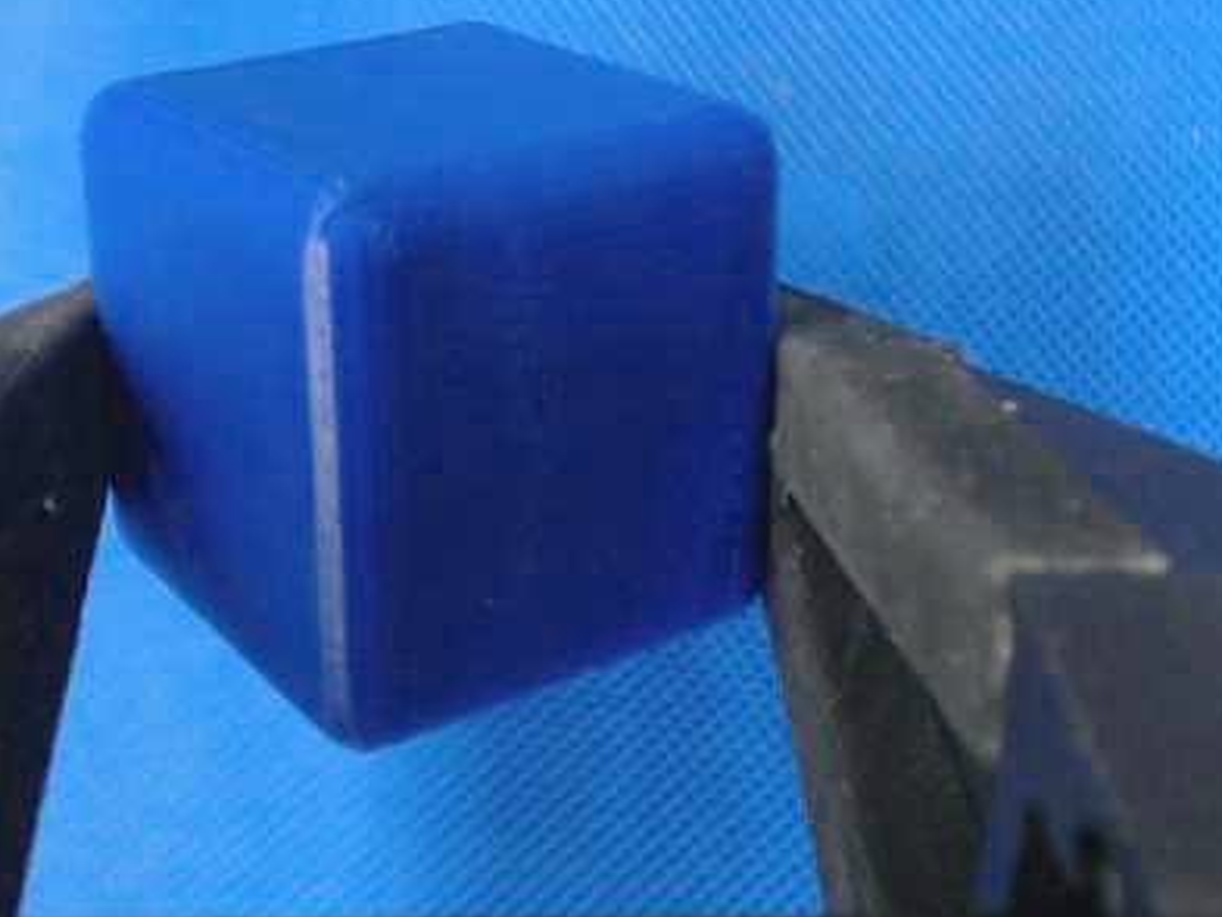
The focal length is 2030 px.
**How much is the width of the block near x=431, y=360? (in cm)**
About 4.2 centimeters

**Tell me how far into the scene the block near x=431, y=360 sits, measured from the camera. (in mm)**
About 116 millimeters

